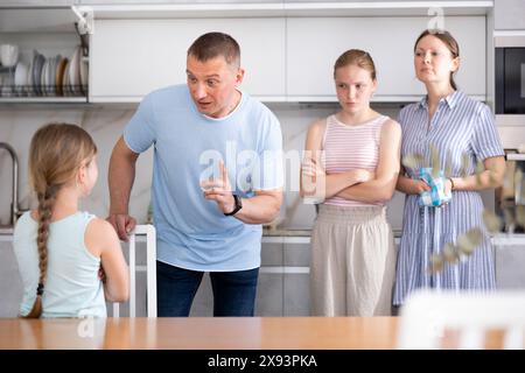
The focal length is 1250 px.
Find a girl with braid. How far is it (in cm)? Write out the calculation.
Location: (65, 233)
Opposite edges: (56, 124), (75, 315)
Size in pixels = √((75 - 56)² + (315 - 124)²) = 192 px
Physical size ≈ 70.9 cm
Depth = focal length · physical size / size in pixels = 1250 · 70.9 / 192 = 461.6 cm
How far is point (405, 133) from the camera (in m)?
5.348
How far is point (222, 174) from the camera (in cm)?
516.3
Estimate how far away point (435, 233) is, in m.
5.379
